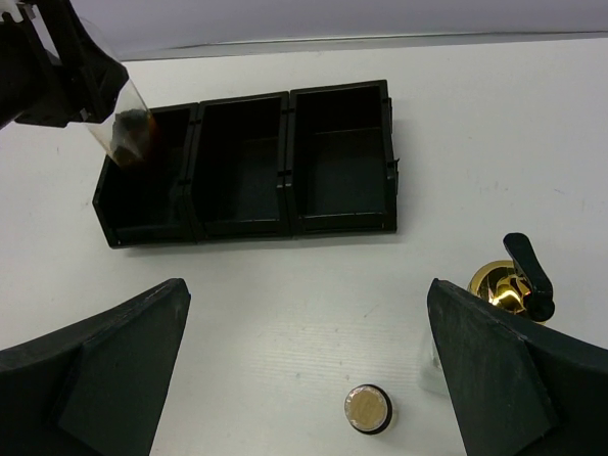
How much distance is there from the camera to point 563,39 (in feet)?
1.867

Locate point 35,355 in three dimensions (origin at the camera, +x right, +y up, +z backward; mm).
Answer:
(-53, -25, -79)

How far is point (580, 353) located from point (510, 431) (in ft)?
0.079

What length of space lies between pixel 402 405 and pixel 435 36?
0.528 metres

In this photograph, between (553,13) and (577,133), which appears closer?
(577,133)

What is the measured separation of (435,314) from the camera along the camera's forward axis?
13.8 centimetres

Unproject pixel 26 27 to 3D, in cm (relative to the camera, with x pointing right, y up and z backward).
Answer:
(-19.5, 14.1, -28.1)

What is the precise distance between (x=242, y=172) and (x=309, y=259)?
164 mm

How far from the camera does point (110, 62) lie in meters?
0.367

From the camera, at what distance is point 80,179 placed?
24.29 inches

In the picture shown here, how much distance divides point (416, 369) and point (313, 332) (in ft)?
0.378

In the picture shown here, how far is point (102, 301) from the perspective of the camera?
51.7cm

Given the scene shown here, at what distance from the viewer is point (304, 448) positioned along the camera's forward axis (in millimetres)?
399

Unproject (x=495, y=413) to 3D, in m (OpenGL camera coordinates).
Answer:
(0.045, -0.044, -0.093)

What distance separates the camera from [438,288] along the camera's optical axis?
5.33 inches

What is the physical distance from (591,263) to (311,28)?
517mm

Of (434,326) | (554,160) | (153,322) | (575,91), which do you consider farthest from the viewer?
(575,91)

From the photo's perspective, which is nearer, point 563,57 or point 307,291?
point 307,291

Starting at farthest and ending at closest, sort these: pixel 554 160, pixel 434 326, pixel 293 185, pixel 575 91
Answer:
pixel 575 91 → pixel 554 160 → pixel 293 185 → pixel 434 326

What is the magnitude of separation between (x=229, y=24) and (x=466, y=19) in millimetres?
373

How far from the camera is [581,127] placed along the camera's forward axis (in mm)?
491

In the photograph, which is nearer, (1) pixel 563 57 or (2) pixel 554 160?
(2) pixel 554 160

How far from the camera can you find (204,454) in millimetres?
414
